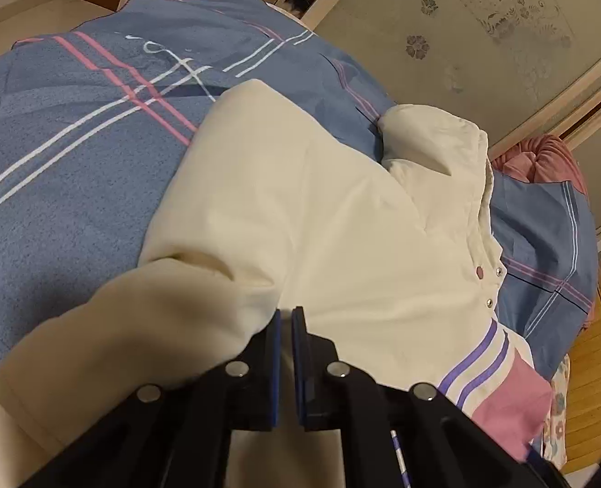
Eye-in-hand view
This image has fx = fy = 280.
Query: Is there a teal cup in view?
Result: No, there is no teal cup in view.
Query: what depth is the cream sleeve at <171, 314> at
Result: 8.7 cm
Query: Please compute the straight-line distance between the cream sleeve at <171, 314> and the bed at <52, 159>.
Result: 10.5 cm
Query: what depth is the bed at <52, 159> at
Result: 9.6 cm
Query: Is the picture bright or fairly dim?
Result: The picture is fairly dim, with soft indoor-looking light.
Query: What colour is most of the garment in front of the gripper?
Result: Most of the garment is cream.
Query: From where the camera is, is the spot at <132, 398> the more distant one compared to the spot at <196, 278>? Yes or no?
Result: No
